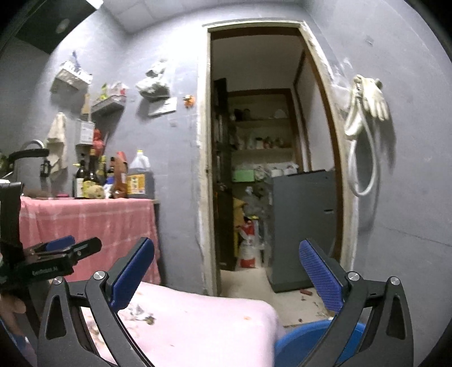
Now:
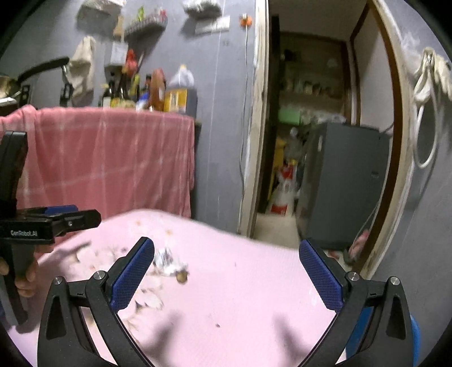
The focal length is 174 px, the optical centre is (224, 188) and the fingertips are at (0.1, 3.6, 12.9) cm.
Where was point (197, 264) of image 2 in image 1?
[160, 313]
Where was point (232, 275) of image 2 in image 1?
[188, 318]
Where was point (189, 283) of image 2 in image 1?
[156, 324]
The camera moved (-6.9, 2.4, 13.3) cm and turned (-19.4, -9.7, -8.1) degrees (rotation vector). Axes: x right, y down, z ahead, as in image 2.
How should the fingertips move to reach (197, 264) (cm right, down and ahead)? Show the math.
In image 1: (160, 313)
Lens distortion: too large to triangulate
Depth ≈ 24.2 cm
Right of the camera ≈ -4.0 cm
Down from the camera ≈ 11.4 cm
Offset = (right, down, depth) - fingertips = (-4.0, 11.4, 24.2) - (0.1, 3.6, 12.9) = (-4.1, 7.8, 11.3) cm
Between the fingers? no
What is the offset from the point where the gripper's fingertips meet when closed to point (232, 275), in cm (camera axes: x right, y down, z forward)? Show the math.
In image 1: (188, 318)
Lens distortion: too large to triangulate
Depth ≈ 22.1 cm
Right of the camera ≈ 1.2 cm
Down from the camera ≈ 12.3 cm
Offset = (right, down, depth) - fingertips = (1.2, 12.3, 22.1) - (0.1, 3.6, 12.9) = (1.1, 8.7, 9.2) cm
Between the fingers? no
